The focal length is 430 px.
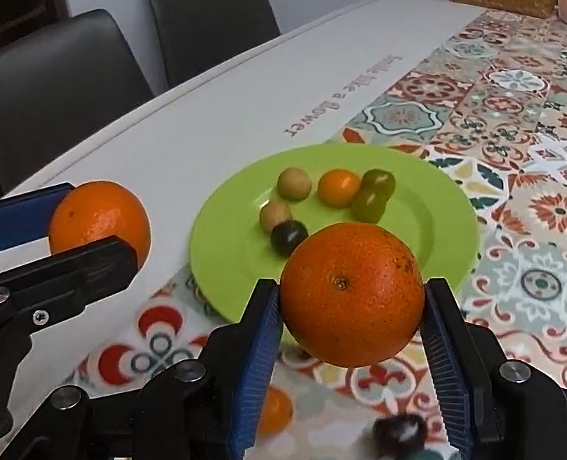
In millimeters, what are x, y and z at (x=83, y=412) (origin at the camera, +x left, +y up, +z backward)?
(39, -35, -70)

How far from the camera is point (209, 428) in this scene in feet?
0.237

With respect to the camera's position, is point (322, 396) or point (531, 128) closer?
point (322, 396)

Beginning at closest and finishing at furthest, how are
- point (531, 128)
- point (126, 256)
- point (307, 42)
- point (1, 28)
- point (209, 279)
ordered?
point (126, 256), point (209, 279), point (531, 128), point (307, 42), point (1, 28)

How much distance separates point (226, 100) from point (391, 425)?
0.470 metres

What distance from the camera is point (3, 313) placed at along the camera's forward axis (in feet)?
0.297

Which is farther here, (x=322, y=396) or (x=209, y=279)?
(x=209, y=279)

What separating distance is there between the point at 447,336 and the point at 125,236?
10.3cm

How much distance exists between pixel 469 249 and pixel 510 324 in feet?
0.200

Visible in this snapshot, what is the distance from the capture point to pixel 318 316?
104 mm

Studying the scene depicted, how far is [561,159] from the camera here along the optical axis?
36.8cm

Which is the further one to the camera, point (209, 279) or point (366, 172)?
point (366, 172)

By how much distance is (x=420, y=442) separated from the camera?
195 mm

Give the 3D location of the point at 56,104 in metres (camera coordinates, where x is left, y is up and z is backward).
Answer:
(0.489, 0.242, -0.791)

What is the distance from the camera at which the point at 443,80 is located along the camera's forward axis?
1.743 ft

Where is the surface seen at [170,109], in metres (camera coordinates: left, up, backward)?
(0.159, 0.160, -0.564)

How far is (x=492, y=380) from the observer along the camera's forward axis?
73mm

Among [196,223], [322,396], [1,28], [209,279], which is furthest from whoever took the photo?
[1,28]

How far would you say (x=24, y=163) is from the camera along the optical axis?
30.48 inches

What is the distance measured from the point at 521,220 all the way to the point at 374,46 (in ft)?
1.494

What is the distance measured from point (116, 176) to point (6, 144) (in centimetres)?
49.5

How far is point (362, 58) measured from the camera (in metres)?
0.620

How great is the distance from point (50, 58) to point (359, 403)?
2.893 feet
